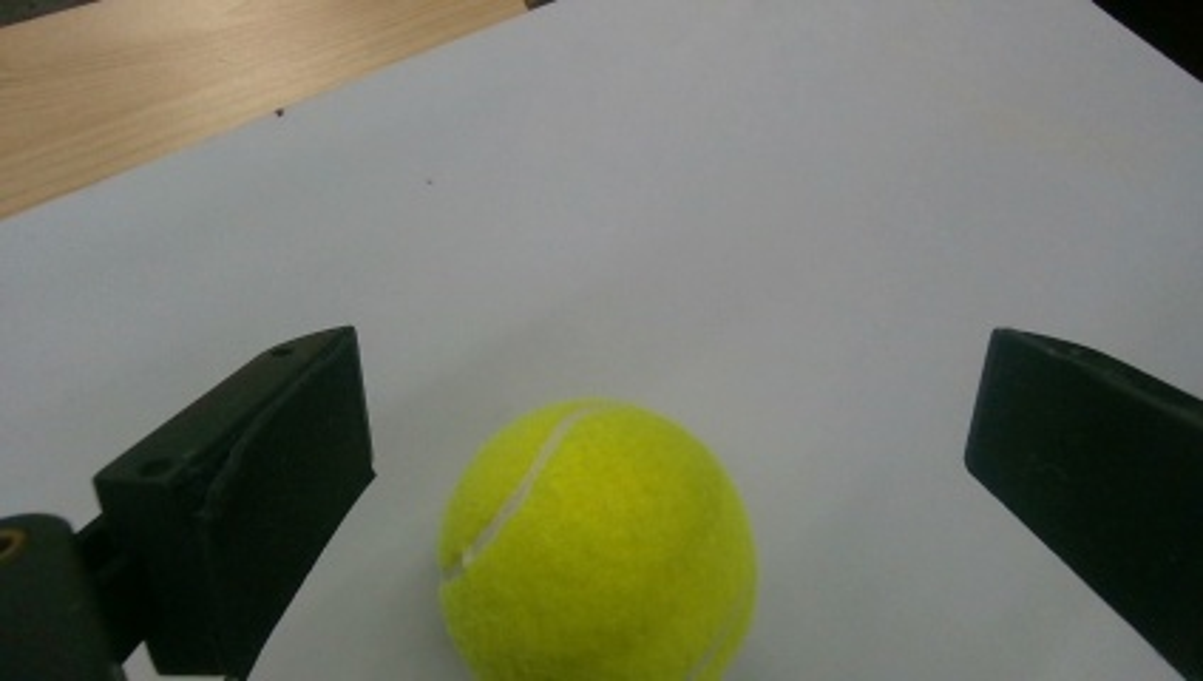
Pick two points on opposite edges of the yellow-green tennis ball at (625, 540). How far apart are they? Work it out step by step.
Actual span ≈ 6.1 cm
Endpoints: (441, 540), (750, 540)
Span in pixels = 750 − 441 = 309 px
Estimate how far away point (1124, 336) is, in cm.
23.6
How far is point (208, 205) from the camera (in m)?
0.19
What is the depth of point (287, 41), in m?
0.23
